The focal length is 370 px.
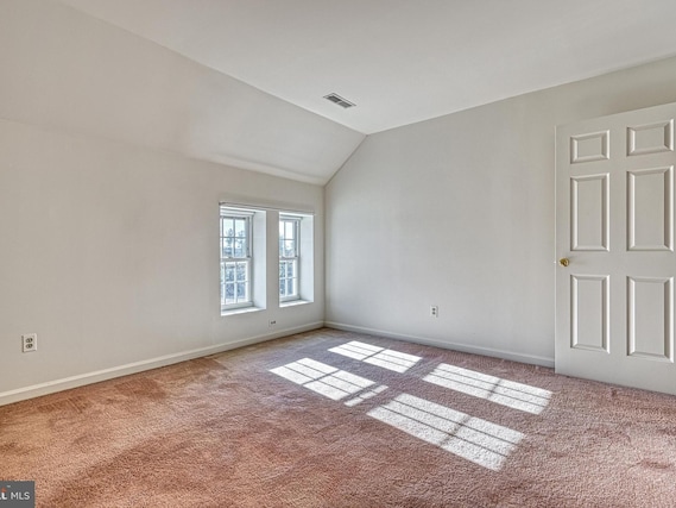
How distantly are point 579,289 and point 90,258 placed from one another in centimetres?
418

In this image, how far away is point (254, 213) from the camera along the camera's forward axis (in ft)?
15.0

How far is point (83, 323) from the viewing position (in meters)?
3.06

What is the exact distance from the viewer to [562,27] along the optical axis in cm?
253

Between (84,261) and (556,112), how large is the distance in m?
4.38

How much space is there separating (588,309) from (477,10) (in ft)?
8.18

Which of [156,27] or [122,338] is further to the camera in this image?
[122,338]

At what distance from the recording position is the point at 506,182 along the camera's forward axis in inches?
147

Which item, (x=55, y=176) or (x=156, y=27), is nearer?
(x=156, y=27)

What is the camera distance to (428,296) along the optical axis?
4294 millimetres

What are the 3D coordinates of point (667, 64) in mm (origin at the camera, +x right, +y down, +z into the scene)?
(2605, -1497, 2969)

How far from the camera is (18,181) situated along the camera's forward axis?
2731mm

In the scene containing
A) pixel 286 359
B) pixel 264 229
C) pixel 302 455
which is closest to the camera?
pixel 302 455

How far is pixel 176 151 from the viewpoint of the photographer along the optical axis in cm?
365

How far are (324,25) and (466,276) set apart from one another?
2.77 m

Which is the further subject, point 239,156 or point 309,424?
point 239,156

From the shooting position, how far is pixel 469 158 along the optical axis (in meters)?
3.95

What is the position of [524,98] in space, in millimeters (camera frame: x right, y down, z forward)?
(1802, -1506, 3605)

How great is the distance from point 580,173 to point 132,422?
393 cm

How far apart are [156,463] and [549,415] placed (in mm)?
2463

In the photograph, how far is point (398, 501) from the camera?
1.67 metres

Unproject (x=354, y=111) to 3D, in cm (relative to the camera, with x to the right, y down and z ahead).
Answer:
(18, -154, 400)

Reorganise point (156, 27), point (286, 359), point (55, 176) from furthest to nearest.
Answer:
point (286, 359) → point (55, 176) → point (156, 27)
